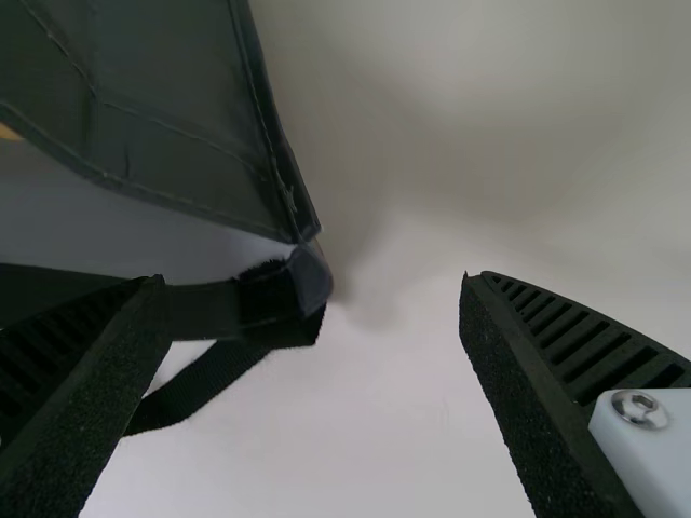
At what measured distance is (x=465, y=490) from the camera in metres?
0.18

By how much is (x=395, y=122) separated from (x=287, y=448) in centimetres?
17.0

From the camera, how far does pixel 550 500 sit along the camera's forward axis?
0.07 metres

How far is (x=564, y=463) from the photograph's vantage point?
2.44 inches

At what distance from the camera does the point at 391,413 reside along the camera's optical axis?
0.19 metres

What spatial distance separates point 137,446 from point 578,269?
0.25 metres

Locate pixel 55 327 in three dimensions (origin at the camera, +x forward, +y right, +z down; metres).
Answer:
(0.085, -0.059, 0.014)

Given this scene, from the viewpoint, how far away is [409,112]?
0.21 m

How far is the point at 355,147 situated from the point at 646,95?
0.12 m

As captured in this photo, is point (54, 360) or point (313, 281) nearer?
point (54, 360)

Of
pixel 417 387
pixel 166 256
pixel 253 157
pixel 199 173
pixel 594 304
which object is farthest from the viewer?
pixel 166 256

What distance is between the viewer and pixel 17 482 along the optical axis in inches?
2.37

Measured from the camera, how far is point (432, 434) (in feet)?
0.61

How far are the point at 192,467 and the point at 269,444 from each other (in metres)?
0.05

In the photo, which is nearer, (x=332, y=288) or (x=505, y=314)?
(x=505, y=314)

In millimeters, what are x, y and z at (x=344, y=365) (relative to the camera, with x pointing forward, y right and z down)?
(204, -1, 51)

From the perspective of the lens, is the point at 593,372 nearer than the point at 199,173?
Yes

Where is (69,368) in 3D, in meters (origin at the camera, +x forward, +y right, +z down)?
(0.075, -0.050, 0.020)

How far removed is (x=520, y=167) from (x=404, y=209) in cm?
5.4

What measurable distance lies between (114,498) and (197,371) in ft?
0.31

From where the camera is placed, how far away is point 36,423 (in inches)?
2.52

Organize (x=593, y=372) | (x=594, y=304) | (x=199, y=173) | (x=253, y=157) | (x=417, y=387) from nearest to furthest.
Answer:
(x=593, y=372) < (x=199, y=173) < (x=253, y=157) < (x=594, y=304) < (x=417, y=387)

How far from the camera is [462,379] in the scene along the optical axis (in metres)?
0.18
